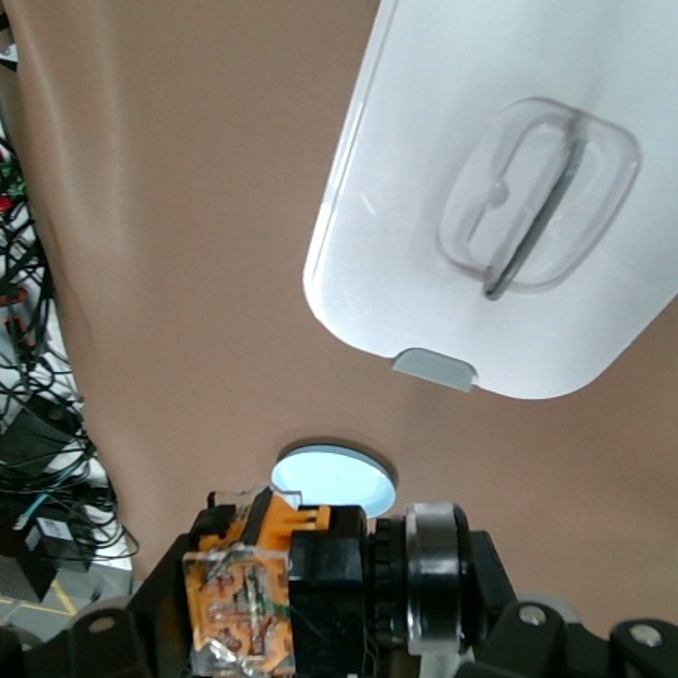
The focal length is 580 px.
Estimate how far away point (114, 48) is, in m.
0.46
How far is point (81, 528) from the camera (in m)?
1.08
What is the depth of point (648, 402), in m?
0.67
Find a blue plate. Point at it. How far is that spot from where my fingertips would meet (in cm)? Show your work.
Where the fingertips would meet: pixel (332, 554), depth ≈ 16.4 cm
Blue plate: pixel (333, 471), depth ≈ 84.4 cm
Forward = object depth - fingertip depth = 84.4 - 16.4 = 68.0 cm
Right of the fingertips ≈ -4.3 cm
Down from the fingertips ≈ 12.8 cm
Straight-line distance = √(forward² + right² + down²) = √(68.0² + (-4.3)² + 12.8²) = 69.3 cm
